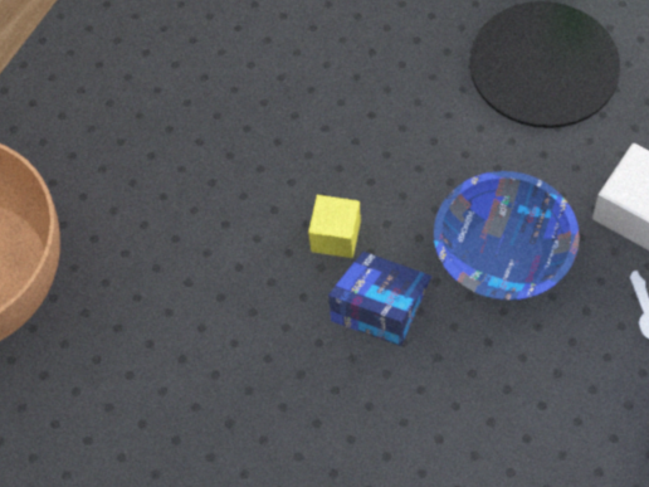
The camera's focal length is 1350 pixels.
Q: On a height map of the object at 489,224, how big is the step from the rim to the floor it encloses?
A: roughly 2.0cm
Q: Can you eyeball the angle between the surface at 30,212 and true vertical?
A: roughly 28 deg
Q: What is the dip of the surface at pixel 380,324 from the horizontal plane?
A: roughly 90 deg
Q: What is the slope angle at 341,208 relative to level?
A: roughly 0 deg
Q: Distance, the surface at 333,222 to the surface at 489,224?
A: roughly 10.0cm
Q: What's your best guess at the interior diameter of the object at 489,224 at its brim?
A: roughly 7.9cm
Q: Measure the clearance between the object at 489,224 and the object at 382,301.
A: roughly 1.6cm
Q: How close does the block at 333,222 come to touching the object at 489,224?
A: roughly 4.8cm
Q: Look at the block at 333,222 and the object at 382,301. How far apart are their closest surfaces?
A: roughly 0.4cm
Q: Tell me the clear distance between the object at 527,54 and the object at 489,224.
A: roughly 5.3cm
